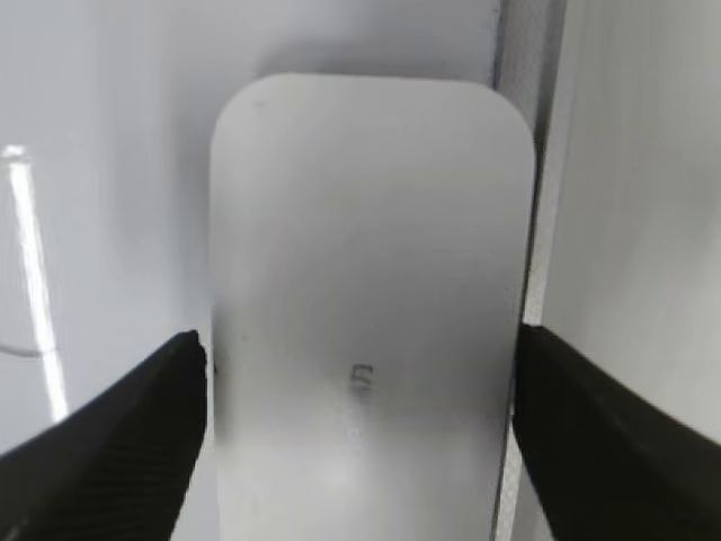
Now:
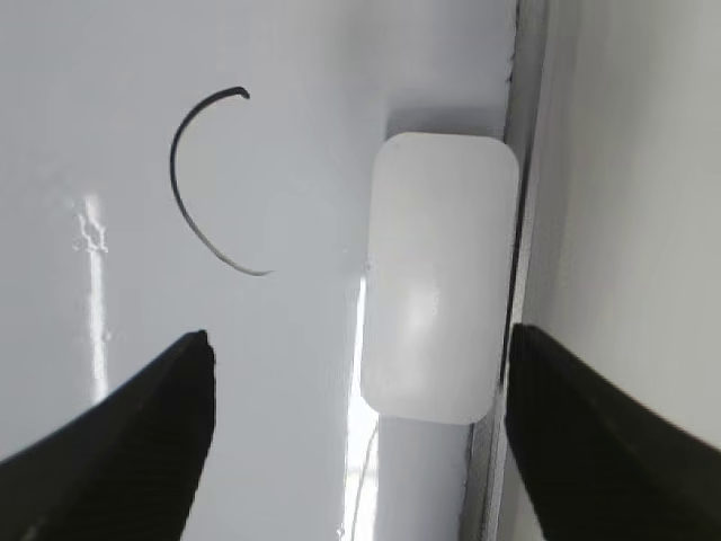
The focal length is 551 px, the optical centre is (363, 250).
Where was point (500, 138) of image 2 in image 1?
[483, 82]
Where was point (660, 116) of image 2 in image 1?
out of view
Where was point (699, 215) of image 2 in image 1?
out of view
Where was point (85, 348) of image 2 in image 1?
out of view
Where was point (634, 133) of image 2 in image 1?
out of view
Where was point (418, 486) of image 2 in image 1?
out of view
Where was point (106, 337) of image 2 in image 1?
out of view
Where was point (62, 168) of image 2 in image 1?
out of view
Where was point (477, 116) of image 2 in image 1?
[435, 39]
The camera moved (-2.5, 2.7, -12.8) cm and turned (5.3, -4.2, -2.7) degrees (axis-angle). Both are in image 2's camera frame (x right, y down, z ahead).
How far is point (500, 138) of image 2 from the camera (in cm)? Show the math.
Match in image 1: (483, 82)
Lens distortion: small
Corrected for the turn = (483, 82) rotated by (-5.3, 4.2, 2.7) degrees = (529, 140)
Disparity in x = 529 - 500 = 29 px
Pixels from centre = 529 - 363 = 166 px
Depth = (focal length · move right - pixels from centre · move ahead) / disparity = (551 · (-2.5) - 166 · (-12.8)) / 29 = (-1377.5 - (-2124.8)) / 29 = 747.3 / 29 = 25.8 cm
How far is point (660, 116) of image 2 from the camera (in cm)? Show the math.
Match in image 1: out of view, so can't triangulate
Depth ≈ 25.1 cm
